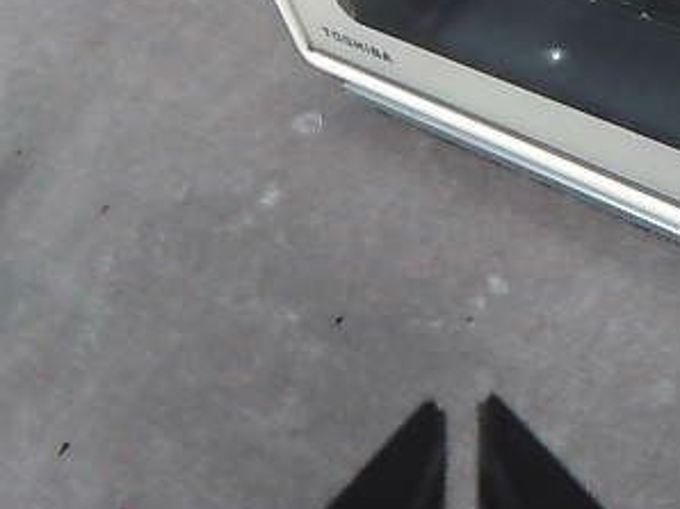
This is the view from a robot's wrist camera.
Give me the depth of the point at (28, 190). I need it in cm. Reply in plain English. The estimated depth of the point at (28, 190) from the camera is 53.6 centimetres.
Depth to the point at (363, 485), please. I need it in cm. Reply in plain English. From where the picture was taken, the point at (363, 485) is about 10.0 centimetres away.
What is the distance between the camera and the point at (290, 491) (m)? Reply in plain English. The depth of the point at (290, 491) is 0.401 metres.
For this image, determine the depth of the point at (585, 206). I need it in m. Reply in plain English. Seen from the camera, the point at (585, 206) lies at a depth of 0.432 metres.
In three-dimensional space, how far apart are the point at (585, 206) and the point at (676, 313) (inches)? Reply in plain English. Going straight from the point at (585, 206) to the point at (676, 313) covers 2.5 inches.
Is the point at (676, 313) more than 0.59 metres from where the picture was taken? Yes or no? No
